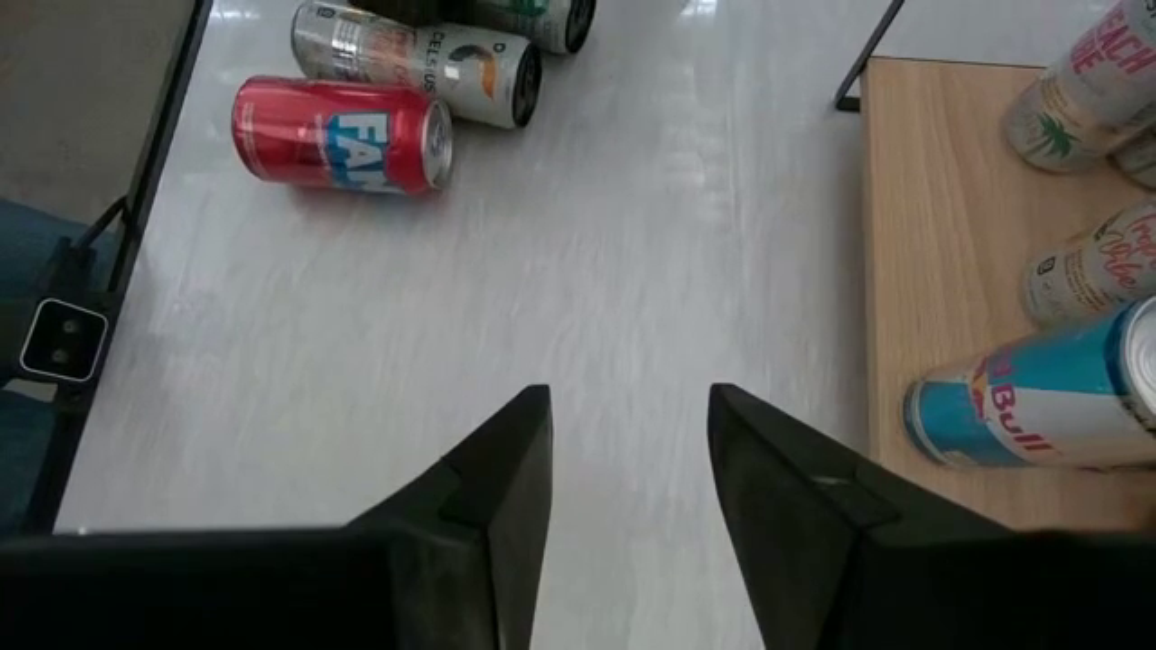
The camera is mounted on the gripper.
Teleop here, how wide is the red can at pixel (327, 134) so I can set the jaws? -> 2.4 inches or so.
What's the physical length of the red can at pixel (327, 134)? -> around 4.9 inches
